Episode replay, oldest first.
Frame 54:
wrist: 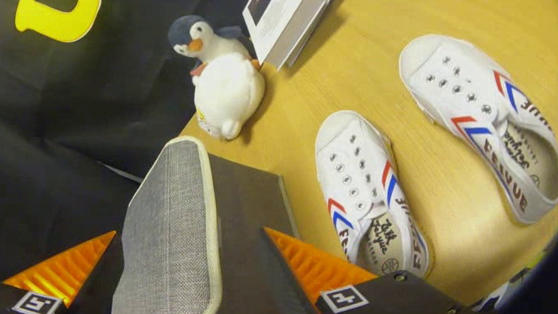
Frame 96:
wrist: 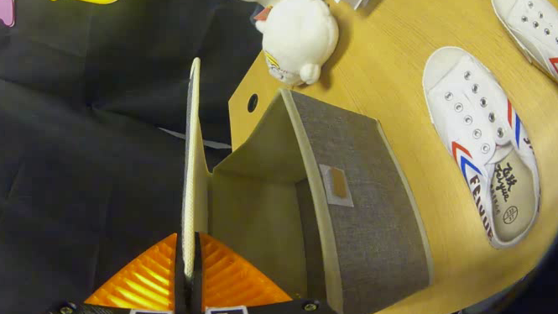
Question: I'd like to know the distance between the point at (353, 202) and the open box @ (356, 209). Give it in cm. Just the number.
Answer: 0.7

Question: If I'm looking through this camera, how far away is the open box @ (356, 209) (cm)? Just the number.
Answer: 21.5

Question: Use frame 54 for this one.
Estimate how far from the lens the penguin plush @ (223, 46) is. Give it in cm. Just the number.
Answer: 54.7

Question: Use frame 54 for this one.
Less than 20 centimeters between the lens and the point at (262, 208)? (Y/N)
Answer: N

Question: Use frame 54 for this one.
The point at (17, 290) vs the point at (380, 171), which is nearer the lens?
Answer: point at (17, 290)

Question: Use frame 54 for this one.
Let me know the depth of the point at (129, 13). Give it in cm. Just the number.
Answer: 60.8

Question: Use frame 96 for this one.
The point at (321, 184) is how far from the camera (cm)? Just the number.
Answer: 20.8

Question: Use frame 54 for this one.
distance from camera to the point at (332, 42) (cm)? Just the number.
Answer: 41.8

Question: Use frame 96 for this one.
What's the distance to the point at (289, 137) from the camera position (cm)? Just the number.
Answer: 34.0

